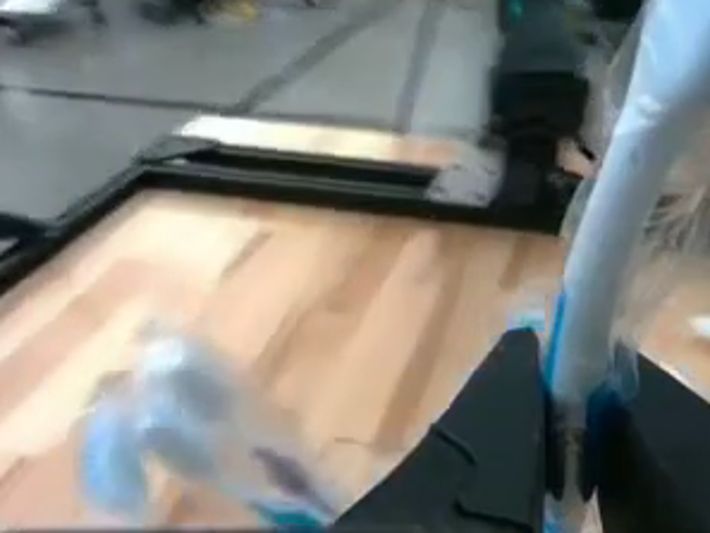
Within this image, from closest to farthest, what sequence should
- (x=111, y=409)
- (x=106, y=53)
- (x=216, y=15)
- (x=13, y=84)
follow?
(x=111, y=409), (x=13, y=84), (x=106, y=53), (x=216, y=15)

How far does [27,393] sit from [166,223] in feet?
0.731

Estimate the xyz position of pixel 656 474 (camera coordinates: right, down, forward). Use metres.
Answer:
(0.027, 0.019, 0.067)

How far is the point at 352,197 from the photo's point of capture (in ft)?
2.362

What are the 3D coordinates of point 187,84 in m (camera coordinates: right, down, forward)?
(-0.753, -0.843, 3.735)

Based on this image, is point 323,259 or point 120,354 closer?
point 120,354

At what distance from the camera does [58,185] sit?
290.8 centimetres

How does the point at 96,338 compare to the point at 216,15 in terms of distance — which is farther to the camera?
the point at 216,15

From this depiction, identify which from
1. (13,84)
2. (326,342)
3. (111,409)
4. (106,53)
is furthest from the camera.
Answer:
(106,53)

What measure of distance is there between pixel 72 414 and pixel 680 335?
40.4 cm

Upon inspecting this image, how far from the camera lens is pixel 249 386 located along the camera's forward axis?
52.2 centimetres

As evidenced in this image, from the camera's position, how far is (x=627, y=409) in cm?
8.0

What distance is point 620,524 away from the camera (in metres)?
0.080

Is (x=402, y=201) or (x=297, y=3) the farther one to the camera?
(x=297, y=3)

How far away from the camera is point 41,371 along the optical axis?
554mm

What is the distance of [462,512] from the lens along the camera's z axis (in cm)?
6.2

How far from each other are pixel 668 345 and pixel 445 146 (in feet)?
1.146

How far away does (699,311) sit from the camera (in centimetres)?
55.1

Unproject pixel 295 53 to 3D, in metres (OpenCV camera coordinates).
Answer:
(-0.295, -1.102, 4.080)

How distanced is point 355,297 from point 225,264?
0.389 ft

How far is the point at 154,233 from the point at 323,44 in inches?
145.06

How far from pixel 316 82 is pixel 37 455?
3.337 m

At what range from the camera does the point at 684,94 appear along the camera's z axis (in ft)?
0.235
